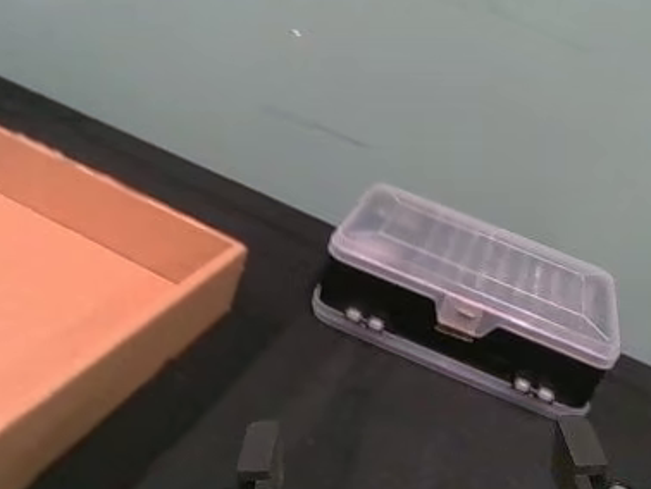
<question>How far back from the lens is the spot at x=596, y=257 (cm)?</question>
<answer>Approximately 67.8 centimetres</answer>
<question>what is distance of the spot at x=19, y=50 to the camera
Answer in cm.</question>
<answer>Approximately 88.1 centimetres</answer>
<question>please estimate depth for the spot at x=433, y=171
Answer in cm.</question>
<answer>Approximately 71.3 centimetres</answer>
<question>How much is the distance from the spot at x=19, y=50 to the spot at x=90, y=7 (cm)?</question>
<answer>Approximately 13.8 centimetres</answer>
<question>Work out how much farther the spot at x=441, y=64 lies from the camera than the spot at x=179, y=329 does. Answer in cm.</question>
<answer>Approximately 35.2 centimetres</answer>
